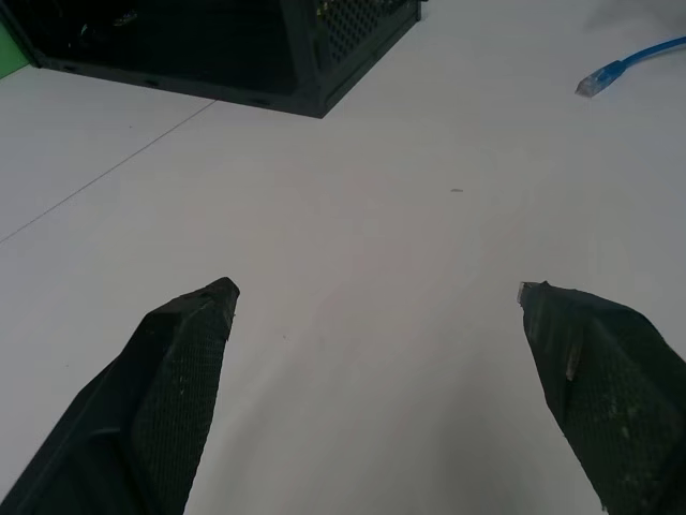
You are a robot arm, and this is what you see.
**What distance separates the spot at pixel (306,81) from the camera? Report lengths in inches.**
The spot at pixel (306,81) is at a depth of 11.6 inches.

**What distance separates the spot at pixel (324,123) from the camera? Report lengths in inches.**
The spot at pixel (324,123) is at a depth of 12.1 inches.

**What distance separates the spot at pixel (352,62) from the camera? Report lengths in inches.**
The spot at pixel (352,62) is at a depth of 12.8 inches.

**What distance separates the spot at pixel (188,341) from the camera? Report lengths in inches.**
The spot at pixel (188,341) is at a depth of 2.9 inches.

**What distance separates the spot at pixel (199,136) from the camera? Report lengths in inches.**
The spot at pixel (199,136) is at a depth of 12.6 inches.

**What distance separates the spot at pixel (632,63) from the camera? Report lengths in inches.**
The spot at pixel (632,63) is at a depth of 11.3 inches.

